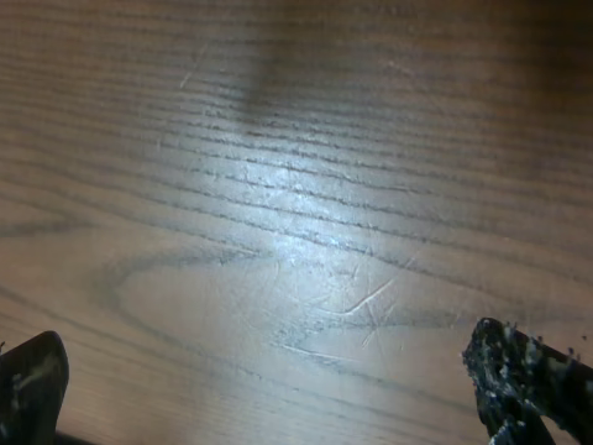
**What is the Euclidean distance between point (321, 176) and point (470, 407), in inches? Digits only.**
5.0

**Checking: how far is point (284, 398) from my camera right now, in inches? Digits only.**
8.2

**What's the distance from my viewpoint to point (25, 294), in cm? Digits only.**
20.9

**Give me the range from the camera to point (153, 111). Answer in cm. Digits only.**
14.2

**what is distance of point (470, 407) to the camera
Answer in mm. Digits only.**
186

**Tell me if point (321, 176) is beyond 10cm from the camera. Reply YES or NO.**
YES.

